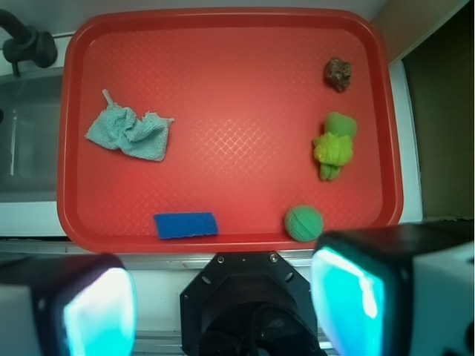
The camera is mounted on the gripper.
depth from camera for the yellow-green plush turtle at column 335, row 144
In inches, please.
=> It's about 10.7 inches away.
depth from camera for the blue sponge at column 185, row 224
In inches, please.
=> It's about 11.1 inches away.
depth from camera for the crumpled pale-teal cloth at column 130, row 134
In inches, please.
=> It's about 11.4 inches away.
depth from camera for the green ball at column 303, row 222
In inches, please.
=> It's about 10.1 inches away.
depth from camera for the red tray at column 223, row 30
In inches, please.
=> It's about 12.6 inches away.
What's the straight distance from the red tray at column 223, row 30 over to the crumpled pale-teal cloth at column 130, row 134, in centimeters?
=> About 18.6 centimeters apart.
